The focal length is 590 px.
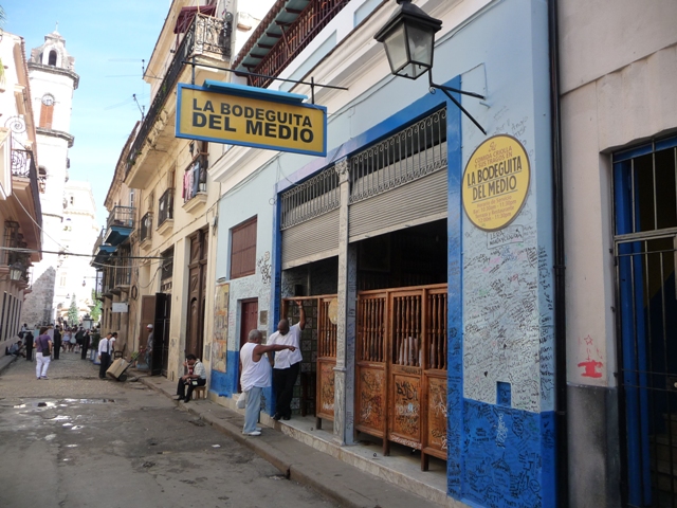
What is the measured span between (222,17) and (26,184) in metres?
9.55

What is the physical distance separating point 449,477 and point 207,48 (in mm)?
11421

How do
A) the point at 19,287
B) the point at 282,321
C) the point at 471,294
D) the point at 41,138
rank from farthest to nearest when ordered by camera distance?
the point at 41,138
the point at 19,287
the point at 282,321
the point at 471,294

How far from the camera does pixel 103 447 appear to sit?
319 inches

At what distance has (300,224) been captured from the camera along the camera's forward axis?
29.6 feet

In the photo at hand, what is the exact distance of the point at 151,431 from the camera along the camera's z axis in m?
9.35

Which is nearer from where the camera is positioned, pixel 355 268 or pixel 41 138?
pixel 355 268

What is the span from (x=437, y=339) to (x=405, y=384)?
75 centimetres

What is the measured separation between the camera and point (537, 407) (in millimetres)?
4387

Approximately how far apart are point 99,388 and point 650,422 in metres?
14.3

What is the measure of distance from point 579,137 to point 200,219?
37.6 feet

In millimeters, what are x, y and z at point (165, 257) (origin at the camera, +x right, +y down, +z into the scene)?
(-5724, 123, 19438)

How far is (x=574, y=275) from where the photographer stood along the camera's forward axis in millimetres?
4441

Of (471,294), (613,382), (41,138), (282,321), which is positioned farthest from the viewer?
(41,138)

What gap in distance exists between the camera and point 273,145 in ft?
22.6

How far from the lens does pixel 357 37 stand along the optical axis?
23.4 feet

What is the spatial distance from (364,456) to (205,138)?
3.98m

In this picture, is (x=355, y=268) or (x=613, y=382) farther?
(x=355, y=268)

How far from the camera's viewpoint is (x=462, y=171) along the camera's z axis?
5438mm

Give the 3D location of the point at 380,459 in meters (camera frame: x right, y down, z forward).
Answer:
(0.46, 2.27, 6.48)

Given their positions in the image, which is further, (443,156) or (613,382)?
(443,156)

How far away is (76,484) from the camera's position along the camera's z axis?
6.20 metres

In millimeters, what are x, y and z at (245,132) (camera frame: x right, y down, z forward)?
(-1063, -1391, 6742)
